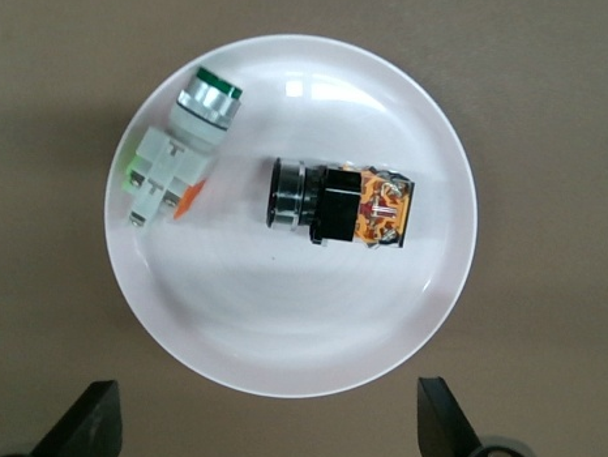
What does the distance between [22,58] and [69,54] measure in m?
0.024

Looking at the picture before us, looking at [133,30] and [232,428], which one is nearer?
[133,30]

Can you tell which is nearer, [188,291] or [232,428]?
[188,291]

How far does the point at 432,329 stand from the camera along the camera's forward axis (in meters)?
0.265

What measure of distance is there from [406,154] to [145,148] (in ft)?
0.415

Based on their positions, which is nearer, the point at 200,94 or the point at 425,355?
the point at 200,94

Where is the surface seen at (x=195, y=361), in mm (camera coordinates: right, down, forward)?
(-58, 70, 271)

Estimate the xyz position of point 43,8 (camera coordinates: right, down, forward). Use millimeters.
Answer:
(-129, -109, 243)

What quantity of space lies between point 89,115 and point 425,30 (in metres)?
0.176

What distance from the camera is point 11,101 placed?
0.835ft

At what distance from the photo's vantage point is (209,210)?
0.266m

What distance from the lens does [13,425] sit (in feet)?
0.982

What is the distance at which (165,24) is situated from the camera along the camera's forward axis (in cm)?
24.5

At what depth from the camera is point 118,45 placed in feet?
0.813

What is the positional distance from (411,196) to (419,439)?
11.8 centimetres

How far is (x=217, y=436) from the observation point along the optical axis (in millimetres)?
300

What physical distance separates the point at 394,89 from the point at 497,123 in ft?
0.192

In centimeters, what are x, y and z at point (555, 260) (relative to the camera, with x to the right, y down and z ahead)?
(13.5, 1.7, 27.2)

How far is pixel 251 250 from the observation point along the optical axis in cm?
27.1

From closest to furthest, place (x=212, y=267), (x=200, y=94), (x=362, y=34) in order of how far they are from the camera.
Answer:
(x=200, y=94)
(x=362, y=34)
(x=212, y=267)

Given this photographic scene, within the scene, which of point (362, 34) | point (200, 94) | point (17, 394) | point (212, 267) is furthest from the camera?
point (17, 394)

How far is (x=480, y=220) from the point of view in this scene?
268 mm

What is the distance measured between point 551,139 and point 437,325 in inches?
4.42
